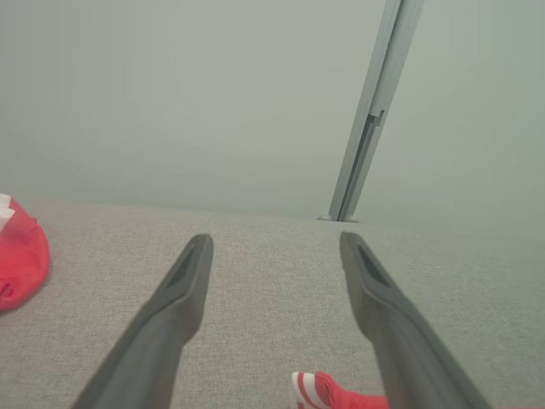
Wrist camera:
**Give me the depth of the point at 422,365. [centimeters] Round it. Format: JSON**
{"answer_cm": 6}

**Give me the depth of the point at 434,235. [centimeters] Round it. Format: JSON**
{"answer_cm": 49}

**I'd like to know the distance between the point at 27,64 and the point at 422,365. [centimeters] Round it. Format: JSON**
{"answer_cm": 72}

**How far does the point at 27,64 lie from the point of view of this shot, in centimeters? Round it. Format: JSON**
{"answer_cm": 55}

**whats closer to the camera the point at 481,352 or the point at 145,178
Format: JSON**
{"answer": "point at 481,352"}

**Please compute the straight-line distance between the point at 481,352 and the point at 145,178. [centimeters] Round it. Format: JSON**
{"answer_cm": 63}

